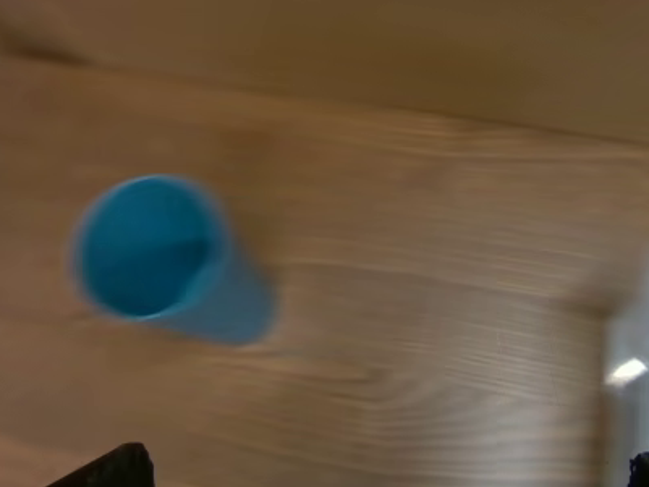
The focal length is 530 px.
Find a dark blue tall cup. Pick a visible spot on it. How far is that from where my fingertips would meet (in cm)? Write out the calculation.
Where the fingertips would meet: at (390, 471), depth: about 9.5 cm
Dark blue tall cup: at (169, 274), depth: about 41.5 cm
Forward = object depth - fingertip depth = 41.5 - 9.5 = 32.0 cm
Right of the fingertips: about -17.9 cm
Down from the fingertips: about -4.2 cm
Total distance = sqrt(forward^2 + right^2 + down^2) = sqrt(32.0^2 + (-17.9)^2 + (-4.2)^2) = 36.9 cm
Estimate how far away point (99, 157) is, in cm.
52.6
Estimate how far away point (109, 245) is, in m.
0.337
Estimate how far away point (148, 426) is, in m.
0.449
